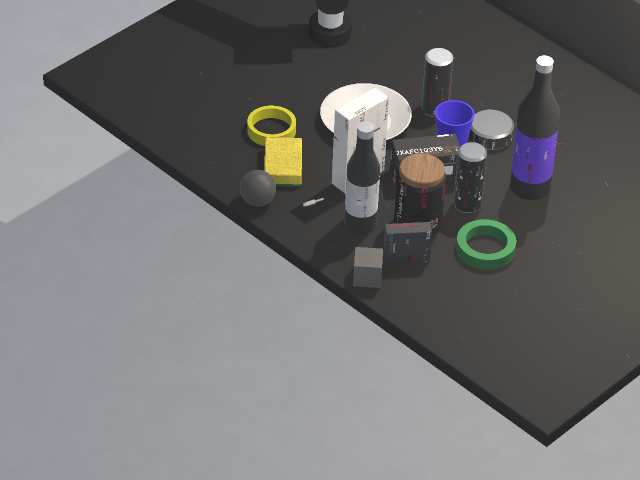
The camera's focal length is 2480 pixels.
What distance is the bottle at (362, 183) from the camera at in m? Roughly 4.4 m from the viewpoint.
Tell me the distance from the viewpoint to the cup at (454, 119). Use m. I'd say 4.7 m.
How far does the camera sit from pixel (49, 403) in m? 5.1 m from the camera.
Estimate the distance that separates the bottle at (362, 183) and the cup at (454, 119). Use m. I'd say 0.3 m.
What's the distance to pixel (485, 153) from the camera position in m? Depth: 4.5 m.
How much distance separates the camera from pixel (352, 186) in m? I'd say 4.5 m.
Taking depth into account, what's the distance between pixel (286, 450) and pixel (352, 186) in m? Around 0.8 m.
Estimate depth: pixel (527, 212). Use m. Somewhere near 4.6 m.
